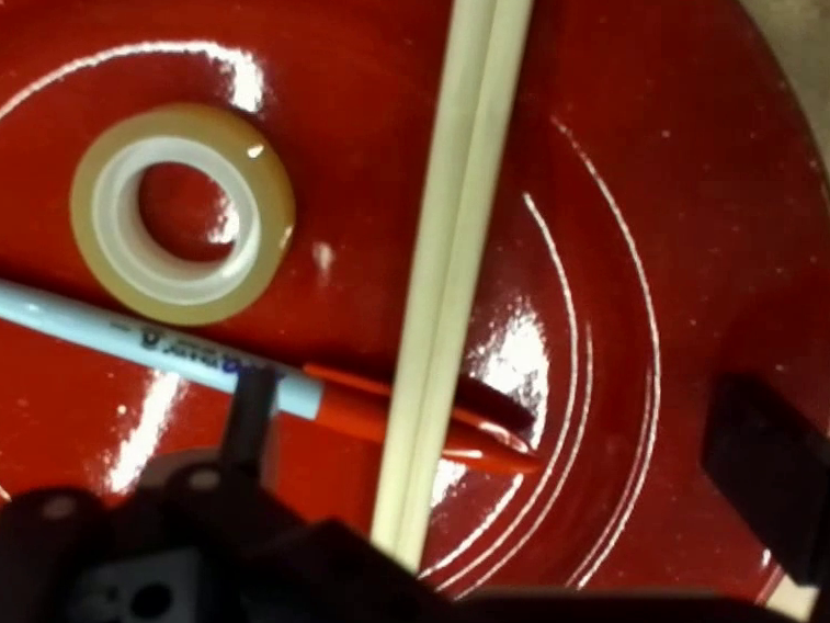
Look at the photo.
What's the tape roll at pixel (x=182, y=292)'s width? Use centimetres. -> About 4.6 centimetres.
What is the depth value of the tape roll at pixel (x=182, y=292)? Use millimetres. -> About 172 millimetres.
